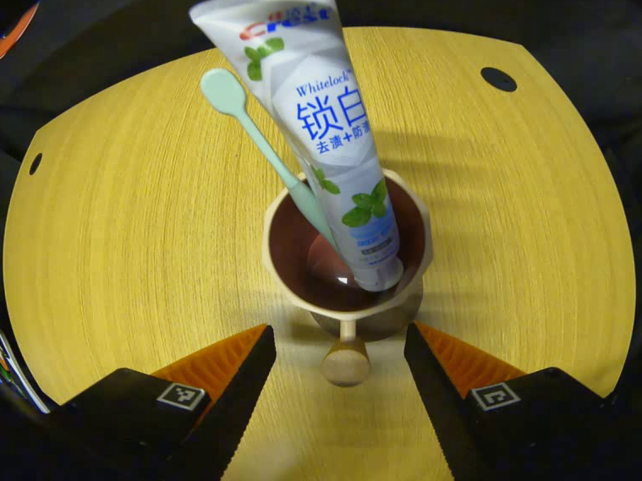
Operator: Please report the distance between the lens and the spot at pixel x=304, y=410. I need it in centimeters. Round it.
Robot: Roughly 21 cm
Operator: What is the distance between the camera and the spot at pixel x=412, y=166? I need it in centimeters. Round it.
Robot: Roughly 24 cm
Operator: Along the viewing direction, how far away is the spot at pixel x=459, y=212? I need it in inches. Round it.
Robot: Roughly 9 in
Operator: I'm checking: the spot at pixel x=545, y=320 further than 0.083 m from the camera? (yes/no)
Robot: Yes
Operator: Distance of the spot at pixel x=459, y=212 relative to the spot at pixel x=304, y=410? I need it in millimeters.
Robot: Roughly 265 mm
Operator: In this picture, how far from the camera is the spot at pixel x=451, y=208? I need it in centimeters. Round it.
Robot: Roughly 23 cm
